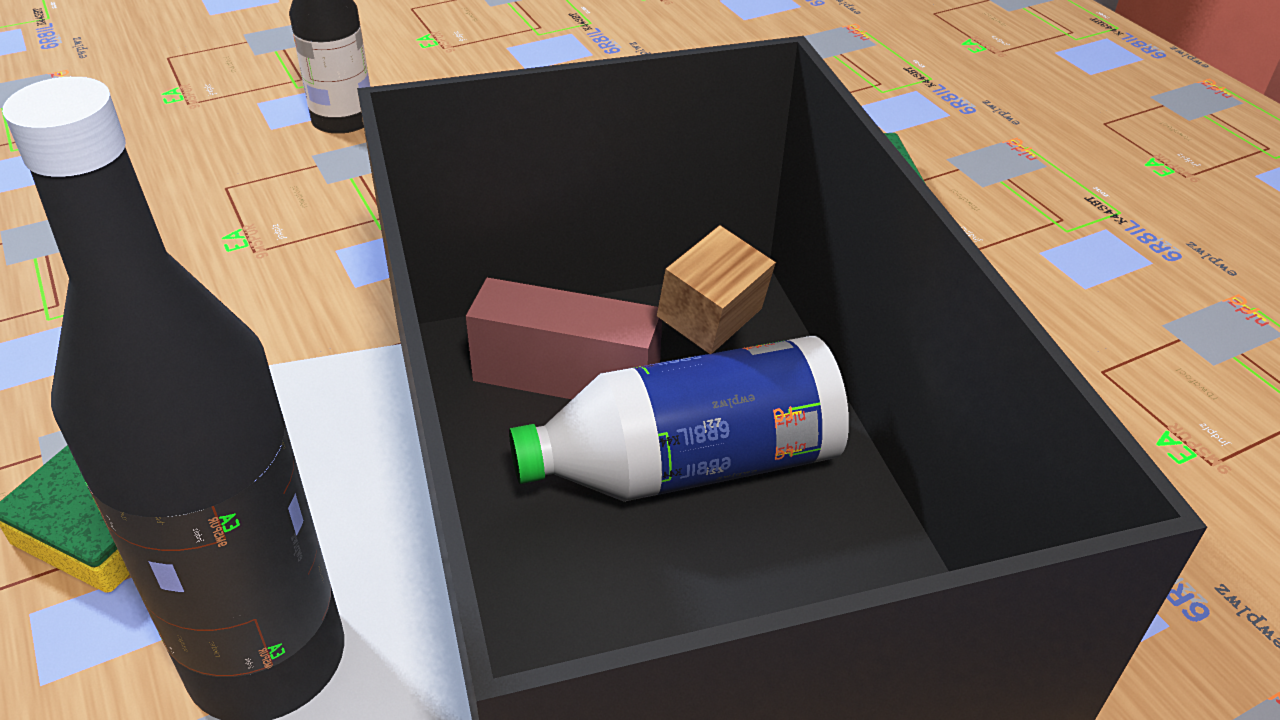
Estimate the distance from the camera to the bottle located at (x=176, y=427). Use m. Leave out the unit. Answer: 0.389
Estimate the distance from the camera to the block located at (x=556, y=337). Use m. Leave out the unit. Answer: 0.638
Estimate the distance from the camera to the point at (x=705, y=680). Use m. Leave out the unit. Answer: 0.369
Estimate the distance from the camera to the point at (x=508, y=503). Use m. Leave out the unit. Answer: 0.610
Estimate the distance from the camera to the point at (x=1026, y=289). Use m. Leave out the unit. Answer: 0.760
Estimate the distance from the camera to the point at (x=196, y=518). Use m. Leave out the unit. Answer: 0.417
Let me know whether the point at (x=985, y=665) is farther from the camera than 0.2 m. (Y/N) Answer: Y
